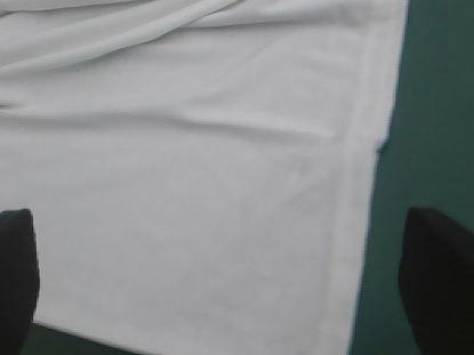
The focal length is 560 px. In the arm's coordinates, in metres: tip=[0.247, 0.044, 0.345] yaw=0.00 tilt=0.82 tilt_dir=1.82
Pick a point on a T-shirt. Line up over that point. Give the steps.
T-shirt: pixel (178, 95)
Going straight down, the gripper lands at: (314, 320)
Error right in the image: about -0.094 m
Error up in the image: about 0.161 m
Image right, in the arm's axes = (cos(yaw), sin(yaw)) = (cos(0.00), sin(0.00)) = (1.000, 0.000)
Image up, in the arm's axes = (-sin(yaw), cos(yaw)) = (0.000, 1.000)
Move = error right * image right + error up * image up = -0.094 * (1.000, 0.000) + 0.161 * (0.000, 1.000) = (-0.094, 0.161) m
Goal = tip + move = (0.247, 0.044) + (-0.094, 0.161) = (0.153, 0.205) m
Distance to move = sqrt((-0.094)^2 + 0.161^2) = 0.186 m
Lined up already (within 0.02 m)? 0.186 >= 0.02, so no
